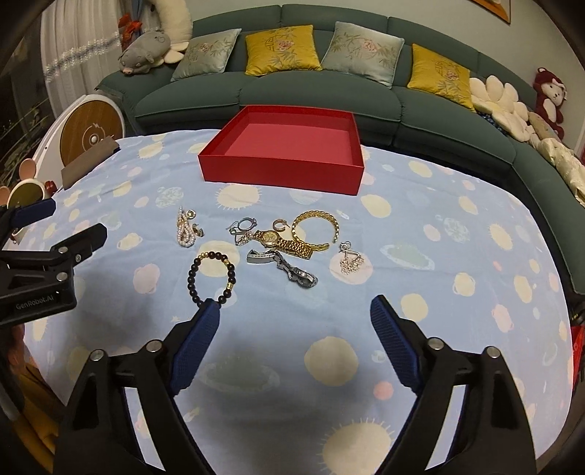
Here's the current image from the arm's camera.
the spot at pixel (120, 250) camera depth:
247 millimetres.
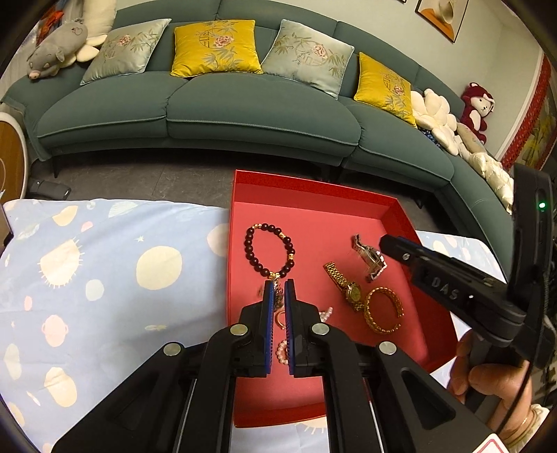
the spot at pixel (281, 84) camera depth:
741 millimetres.
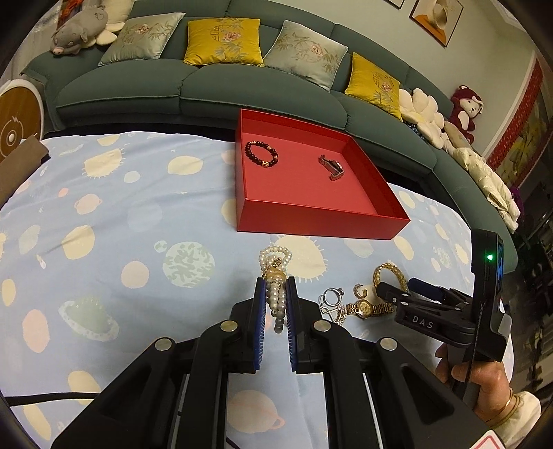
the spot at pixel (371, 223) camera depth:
257 millimetres.
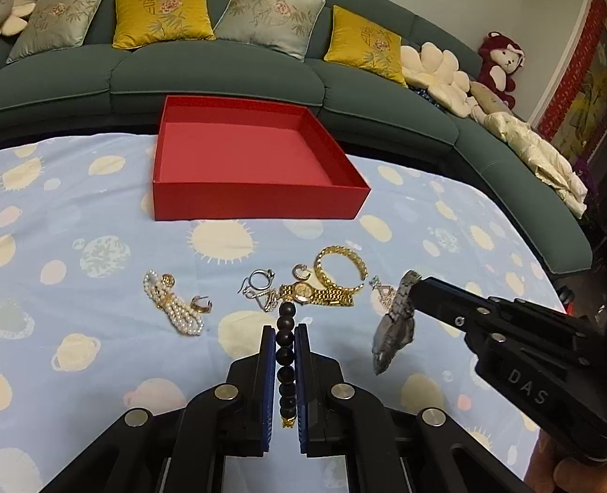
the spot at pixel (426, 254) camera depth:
372 millimetres.
